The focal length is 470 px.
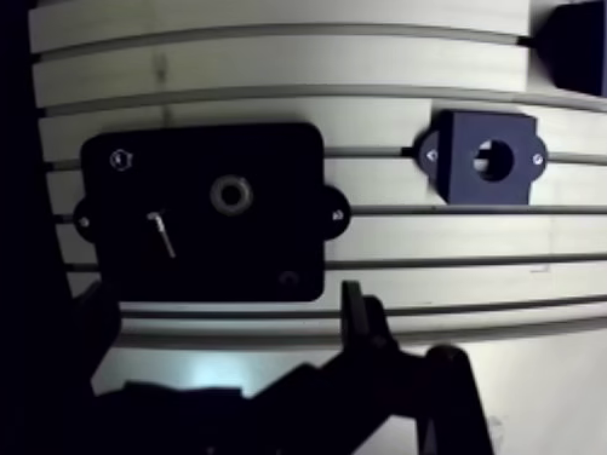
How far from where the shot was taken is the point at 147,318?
428 millimetres

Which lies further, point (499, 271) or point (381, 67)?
point (499, 271)

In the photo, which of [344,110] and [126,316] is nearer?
[344,110]

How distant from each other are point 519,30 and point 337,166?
194 mm

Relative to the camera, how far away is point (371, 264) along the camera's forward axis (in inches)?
16.28

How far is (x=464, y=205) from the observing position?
387 mm

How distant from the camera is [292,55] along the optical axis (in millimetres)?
342

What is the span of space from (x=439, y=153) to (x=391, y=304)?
0.480 ft

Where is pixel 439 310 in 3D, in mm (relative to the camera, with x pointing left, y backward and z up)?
(-130, -427, -79)

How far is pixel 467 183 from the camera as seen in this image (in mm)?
352

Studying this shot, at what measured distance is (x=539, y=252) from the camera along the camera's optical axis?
40.0cm

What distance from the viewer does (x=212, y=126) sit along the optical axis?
0.358 metres

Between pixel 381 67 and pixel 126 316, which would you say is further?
pixel 126 316

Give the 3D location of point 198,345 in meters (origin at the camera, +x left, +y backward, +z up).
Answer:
(0.101, -0.426, -0.112)

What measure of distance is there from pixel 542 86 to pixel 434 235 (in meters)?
0.164

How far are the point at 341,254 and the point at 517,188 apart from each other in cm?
16.2

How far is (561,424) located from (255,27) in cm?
54.7

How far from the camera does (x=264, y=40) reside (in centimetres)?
33.8

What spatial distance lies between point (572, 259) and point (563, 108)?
0.500 ft

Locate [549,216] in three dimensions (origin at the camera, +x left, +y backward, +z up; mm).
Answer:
(-227, -388, 12)

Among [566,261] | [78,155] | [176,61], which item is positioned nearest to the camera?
[176,61]

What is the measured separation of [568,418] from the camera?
1.525ft

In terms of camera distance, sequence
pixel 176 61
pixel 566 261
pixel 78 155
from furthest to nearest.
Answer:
pixel 566 261
pixel 78 155
pixel 176 61
